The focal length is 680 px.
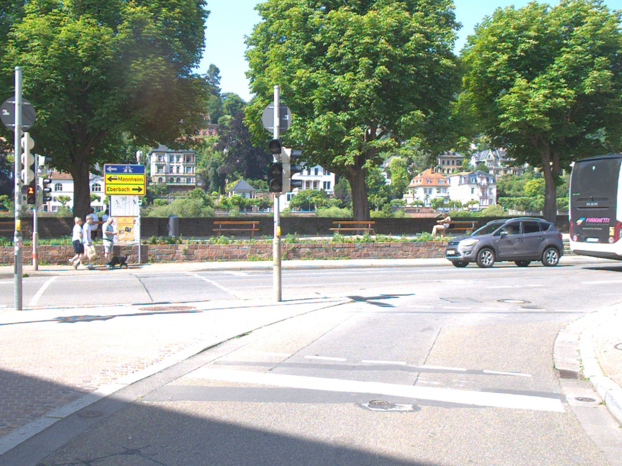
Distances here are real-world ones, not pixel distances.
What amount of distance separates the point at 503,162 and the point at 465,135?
12.0 metres

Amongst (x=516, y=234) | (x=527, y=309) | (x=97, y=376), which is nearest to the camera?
(x=97, y=376)

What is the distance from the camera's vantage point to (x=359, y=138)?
33.0m

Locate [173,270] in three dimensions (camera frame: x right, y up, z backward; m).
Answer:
(-4.76, -1.23, -23.55)

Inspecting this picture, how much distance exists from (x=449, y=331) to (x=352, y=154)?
2161 cm

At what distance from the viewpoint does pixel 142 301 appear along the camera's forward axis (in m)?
14.1

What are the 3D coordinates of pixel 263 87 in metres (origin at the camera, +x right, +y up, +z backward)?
(-2.38, 6.92, -33.88)

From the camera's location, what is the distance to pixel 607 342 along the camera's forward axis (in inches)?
378

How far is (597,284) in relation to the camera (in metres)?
17.8

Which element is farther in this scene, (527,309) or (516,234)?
(516,234)

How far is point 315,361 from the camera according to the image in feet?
26.3

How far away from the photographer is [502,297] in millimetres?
15360

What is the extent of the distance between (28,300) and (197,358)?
7571 mm

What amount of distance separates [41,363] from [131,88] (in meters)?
20.7

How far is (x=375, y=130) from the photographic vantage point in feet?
119

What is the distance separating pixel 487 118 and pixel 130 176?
21.1 metres

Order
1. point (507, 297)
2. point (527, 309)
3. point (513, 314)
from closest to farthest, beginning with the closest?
point (513, 314) < point (527, 309) < point (507, 297)

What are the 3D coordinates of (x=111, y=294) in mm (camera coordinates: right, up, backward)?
(-4524, -1325, -15310)

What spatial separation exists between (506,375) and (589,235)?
50.7ft

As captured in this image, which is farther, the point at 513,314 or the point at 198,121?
the point at 198,121

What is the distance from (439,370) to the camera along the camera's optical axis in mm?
7724

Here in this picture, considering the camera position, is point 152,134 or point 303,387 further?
point 152,134

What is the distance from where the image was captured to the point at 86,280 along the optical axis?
19.3 meters
